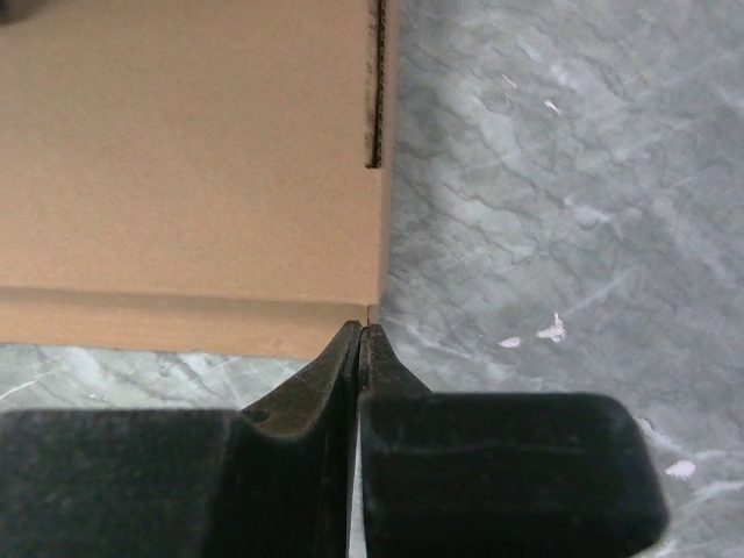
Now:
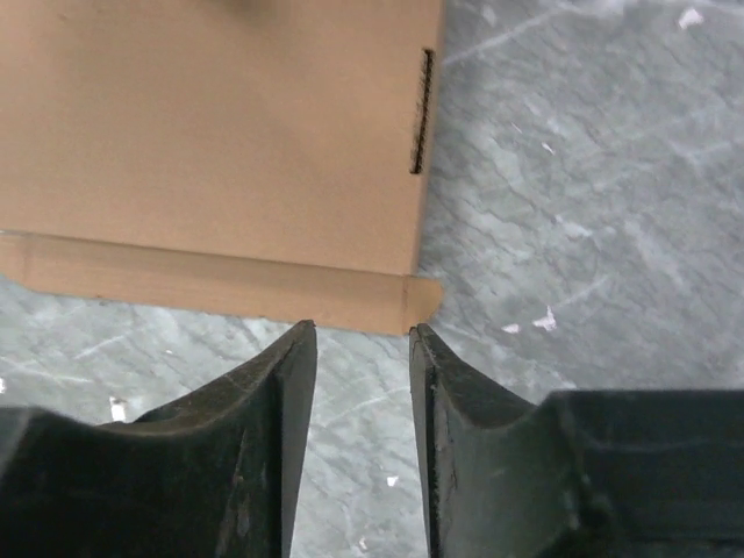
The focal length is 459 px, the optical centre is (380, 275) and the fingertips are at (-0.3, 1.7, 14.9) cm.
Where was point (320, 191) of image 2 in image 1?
[247, 202]
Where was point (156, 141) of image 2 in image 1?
out of view
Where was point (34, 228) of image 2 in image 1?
out of view
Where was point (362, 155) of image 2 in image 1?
[296, 146]
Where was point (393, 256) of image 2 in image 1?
[353, 281]
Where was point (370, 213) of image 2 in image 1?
[316, 227]
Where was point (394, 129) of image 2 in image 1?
[339, 105]
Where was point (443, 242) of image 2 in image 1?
[419, 241]
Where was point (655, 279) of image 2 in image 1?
[690, 271]
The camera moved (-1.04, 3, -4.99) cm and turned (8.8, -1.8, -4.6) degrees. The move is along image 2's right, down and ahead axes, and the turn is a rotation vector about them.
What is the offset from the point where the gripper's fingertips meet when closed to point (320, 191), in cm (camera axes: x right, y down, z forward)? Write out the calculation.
In image 1: (247, 202)
Lens distortion: small
Without the rotation = (247, 202) rotated by (-8.8, 1.8, 4.6) degrees = (268, 264)
Shift in y = 264 - 191 = 73 px
Pixels from centre = 264 - 275 = -11 px
Depth = (focal length · move down - pixels from centre · move ahead) / shift = (459 · 3 - (-11) · (-4.99)) / 73 = (1377 - 54.89) / 73 = 1322.11 / 73 = 18.1 cm
Right of the camera = (x - centre x) · depth / focal length = (320 - 380) · 18.1 / 459 = -2.4 cm
Down from the camera = (y - centre y) · depth / focal length = (191 - 275) · 18.1 / 459 = -3.3 cm
Offset = (right, down, depth) - fingertips = (-2.4, -3.3, 18.1) - (-0.3, 1.7, 14.9) = (-2.1, -5.0, 3.2) cm
If I closed now, would that point be between the fingertips? no
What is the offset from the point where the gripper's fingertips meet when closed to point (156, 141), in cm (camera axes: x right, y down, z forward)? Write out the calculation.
In image 1: out of view, so can't triangulate
Estimated depth ≈ 19.2 cm
Right of the camera ≈ -9.5 cm
Down from the camera ≈ -5.7 cm
Offset = (right, down, depth) - fingertips = (-9.5, -5.7, 19.2) - (-0.3, 1.7, 14.9) = (-9.2, -7.4, 4.3) cm
If I closed now, would that point be between the fingertips? no
